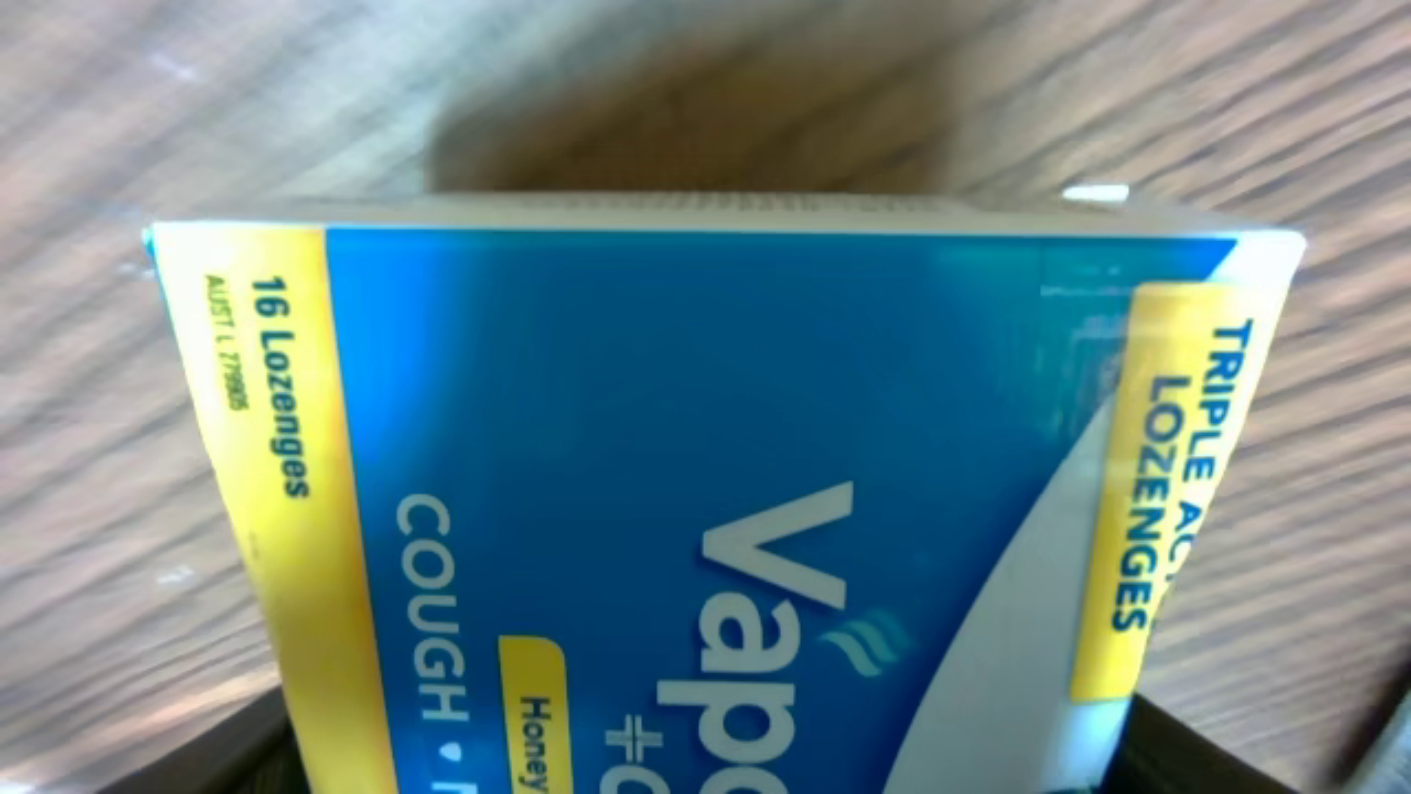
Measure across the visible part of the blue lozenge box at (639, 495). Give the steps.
True size ≈ 7.7 cm
Edge pixels: (223, 495), (1211, 495)
Apparent size = 1211 - 223 = 988 px
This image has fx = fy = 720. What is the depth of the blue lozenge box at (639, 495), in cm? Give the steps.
Depth = focal length × true size / apparent size = 720 × 7.7 / 988 = 5.6 cm
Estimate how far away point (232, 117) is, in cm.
9.2
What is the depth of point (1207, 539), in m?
0.124
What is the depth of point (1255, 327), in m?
0.050
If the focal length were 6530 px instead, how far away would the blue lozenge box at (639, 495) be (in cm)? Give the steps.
Depth = focal length × true size / apparent size = 6530 × 7.7 / 988 = 50.9 cm
